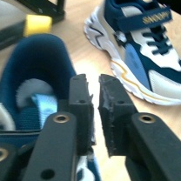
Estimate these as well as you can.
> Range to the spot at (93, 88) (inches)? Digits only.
10.7
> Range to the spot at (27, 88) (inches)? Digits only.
6.8
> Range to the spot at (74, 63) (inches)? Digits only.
11.6
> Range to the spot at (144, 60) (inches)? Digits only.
10.3
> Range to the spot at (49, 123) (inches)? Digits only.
2.9
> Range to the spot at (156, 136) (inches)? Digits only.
2.6
